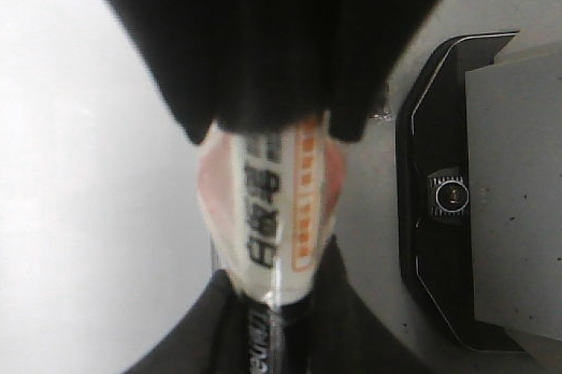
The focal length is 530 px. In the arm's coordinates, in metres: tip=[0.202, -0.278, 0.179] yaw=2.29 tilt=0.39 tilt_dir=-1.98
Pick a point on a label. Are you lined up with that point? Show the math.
Label: at (274, 214)
Where the gripper would land: (278, 341)
Offset right in the image ≈ 0.003 m
Offset up in the image ≈ 0.029 m
Image right, in the arm's axes = (cos(yaw), sin(yaw)) = (cos(2.29), sin(2.29)) = (-0.659, 0.752)
Image up, in the arm's axes = (-sin(yaw), cos(yaw)) = (-0.752, -0.659)
Move = offset right * image right + offset up * image up = 0.003 * (-0.659, 0.752) + 0.029 * (-0.752, -0.659) = (-0.024, -0.017) m
Goal = tip + move = (0.202, -0.278) + (-0.024, -0.017) = (0.178, -0.295) m
Length of the move = sqrt((-0.024)^2 + (-0.017)^2) = 0.029 m
Lined up (within 0.02 m)? 0.029 >= 0.02, so no
